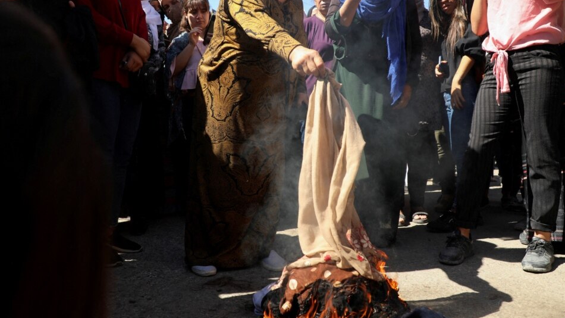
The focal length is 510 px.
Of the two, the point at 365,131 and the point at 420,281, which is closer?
the point at 420,281

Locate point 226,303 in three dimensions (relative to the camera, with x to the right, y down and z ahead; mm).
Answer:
(-309, 792, 2796)

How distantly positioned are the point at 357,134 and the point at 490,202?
154 inches

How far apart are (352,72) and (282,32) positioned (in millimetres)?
1498

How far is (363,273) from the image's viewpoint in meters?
2.23

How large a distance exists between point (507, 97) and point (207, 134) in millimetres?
2009

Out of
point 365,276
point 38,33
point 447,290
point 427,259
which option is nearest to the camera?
point 38,33

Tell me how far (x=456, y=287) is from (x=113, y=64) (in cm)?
252

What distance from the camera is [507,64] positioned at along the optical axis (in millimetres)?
3320

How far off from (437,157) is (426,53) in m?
1.12

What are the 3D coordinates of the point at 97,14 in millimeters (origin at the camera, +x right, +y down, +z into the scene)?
(-1160, -906, 3194)

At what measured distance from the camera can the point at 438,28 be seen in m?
4.84

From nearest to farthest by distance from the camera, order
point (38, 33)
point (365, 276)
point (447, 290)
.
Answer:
point (38, 33) → point (365, 276) → point (447, 290)

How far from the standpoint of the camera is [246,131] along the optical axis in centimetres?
324

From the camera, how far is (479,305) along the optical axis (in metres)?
2.69

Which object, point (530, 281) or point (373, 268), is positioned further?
point (530, 281)

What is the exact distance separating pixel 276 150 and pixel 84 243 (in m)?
2.75

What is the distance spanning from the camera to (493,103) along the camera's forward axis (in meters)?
3.43

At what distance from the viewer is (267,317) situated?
7.69ft

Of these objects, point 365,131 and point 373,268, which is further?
point 365,131

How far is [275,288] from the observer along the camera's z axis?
242cm

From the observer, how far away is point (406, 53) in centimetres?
388

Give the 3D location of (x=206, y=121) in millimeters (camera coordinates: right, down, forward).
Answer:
(-488, -243, 3275)
